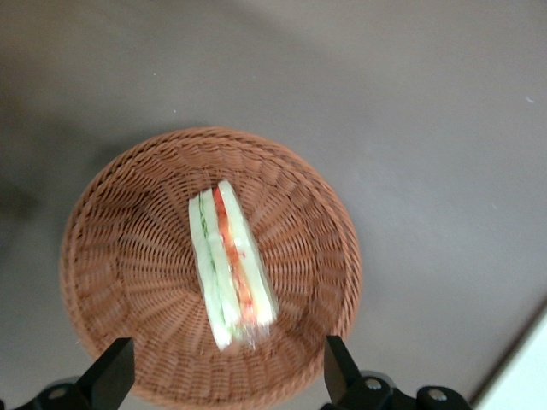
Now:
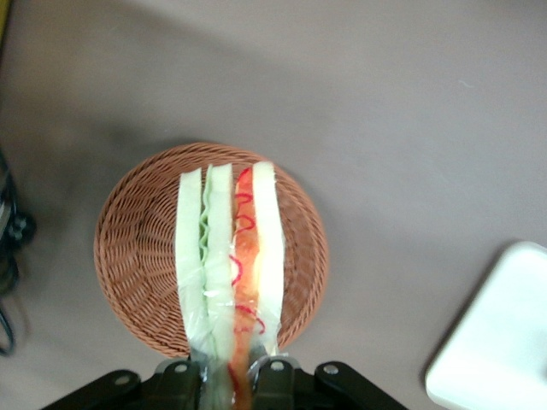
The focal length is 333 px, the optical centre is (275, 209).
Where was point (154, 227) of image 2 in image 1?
[143, 229]
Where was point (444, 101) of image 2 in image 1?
[503, 117]
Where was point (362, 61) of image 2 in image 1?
[417, 60]
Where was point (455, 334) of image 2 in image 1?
[492, 393]
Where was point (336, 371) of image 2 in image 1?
on the gripper
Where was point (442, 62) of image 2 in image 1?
[505, 73]
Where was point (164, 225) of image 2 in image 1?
[156, 228]
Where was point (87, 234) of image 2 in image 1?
[54, 230]
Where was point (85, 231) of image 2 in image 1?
[53, 225]
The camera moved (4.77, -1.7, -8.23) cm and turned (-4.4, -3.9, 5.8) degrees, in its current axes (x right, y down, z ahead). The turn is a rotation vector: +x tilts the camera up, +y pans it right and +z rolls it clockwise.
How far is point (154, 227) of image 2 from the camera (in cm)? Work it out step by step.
Match in image 1: (143, 229)
Lens distortion: small
Corrected for the turn = (143, 229) rotated by (4.4, 3.9, -5.8) degrees = (170, 215)
Disparity in x = 170 - 154 = 16 px
Pixels from centre = 170 - 275 = -105 px
Depth = (focal length · move right - pixels from centre · move ahead) / disparity = (333 · 4.77 - (-105) · (-8.23)) / 16 = (1588.41 - 864.15) / 16 = 724.26 / 16 = 45.3 cm
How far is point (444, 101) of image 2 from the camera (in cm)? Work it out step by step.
Match in image 1: (503, 117)
Lens distortion: small
Corrected for the turn = (503, 117) rotated by (4.4, 3.9, -5.8) degrees = (532, 57)
Disparity in x = 532 - 444 = 88 px
Pixels from centre = 532 - 275 = 257 px
Depth = (focal length · move right - pixels from centre · move ahead) / disparity = (333 · 4.77 - 257 · (-8.23)) / 88 = (1588.41 - (-2115.11)) / 88 = 3703.52 / 88 = 42.1 cm
